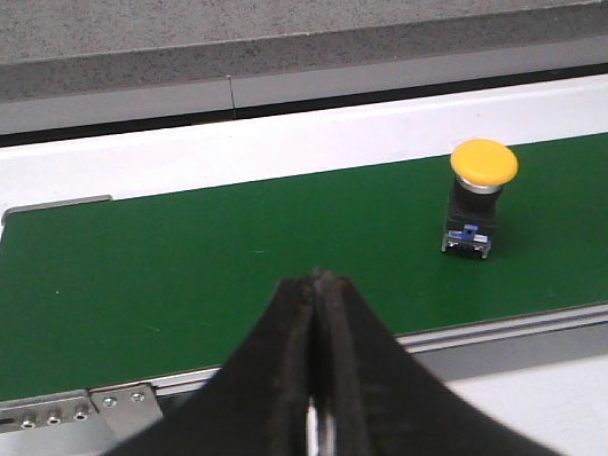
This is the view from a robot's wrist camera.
How far is pixel <332, 371> from where the picture was taken? A rough figure will do. Don't use digits.
nine centimetres
Give me the direct distance from pixel <332, 371> to pixel <453, 156>. A rough figure will do. Don't use digits.
twenty-seven centimetres
More than 14 centimetres between the camera and pixel <265, 391>? True or false?
false
What depth does the camera see pixel <243, 321> at? A rough figure will do. Don't use digits.
thirty-five centimetres
Determine the distance from pixel <2, 440> to pixel <20, 63>. A rough figure will do. Don't use digits.
thirty-two centimetres
